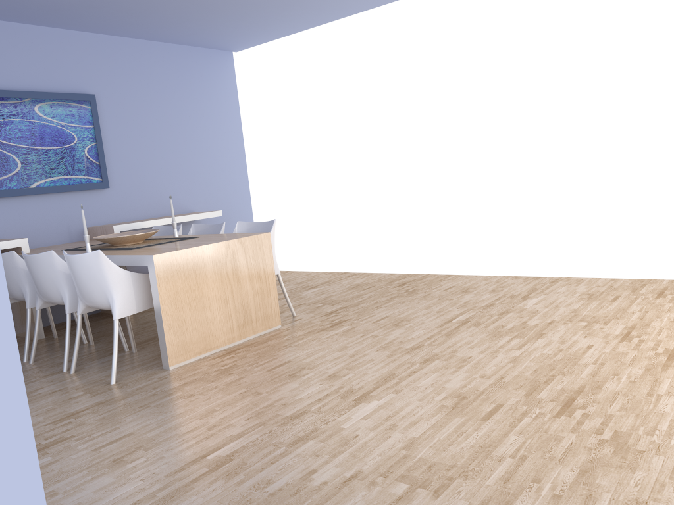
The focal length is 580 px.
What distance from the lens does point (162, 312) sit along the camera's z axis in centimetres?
355

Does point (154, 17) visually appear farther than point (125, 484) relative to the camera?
Yes

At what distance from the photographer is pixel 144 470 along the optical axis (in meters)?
2.31

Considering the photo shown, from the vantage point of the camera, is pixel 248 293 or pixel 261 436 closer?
pixel 261 436

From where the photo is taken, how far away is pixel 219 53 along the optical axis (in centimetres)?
691

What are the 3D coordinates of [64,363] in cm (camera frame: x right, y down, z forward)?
(-177, 73, 380)

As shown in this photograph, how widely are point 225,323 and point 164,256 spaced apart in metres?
0.66

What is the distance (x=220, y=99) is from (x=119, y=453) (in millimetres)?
5199

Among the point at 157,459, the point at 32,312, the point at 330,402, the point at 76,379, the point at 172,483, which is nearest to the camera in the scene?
the point at 172,483

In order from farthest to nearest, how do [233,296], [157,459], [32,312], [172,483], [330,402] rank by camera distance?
1. [32,312]
2. [233,296]
3. [330,402]
4. [157,459]
5. [172,483]

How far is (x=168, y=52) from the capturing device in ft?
20.8

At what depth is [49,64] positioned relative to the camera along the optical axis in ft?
17.5

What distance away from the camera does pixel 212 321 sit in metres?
3.85

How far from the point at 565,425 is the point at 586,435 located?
0.11 m

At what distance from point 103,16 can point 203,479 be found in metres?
4.51

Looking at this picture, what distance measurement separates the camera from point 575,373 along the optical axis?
2837 mm

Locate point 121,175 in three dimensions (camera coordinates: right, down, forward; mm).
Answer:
(-2181, -776, 5906)

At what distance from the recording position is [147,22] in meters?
5.50

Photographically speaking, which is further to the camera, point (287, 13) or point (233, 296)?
point (287, 13)

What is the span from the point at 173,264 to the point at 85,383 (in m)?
0.87

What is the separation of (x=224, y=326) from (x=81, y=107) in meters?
2.95

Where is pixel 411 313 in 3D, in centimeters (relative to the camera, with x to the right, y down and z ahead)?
(56, 46, 437)

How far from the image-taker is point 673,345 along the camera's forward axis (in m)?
3.09
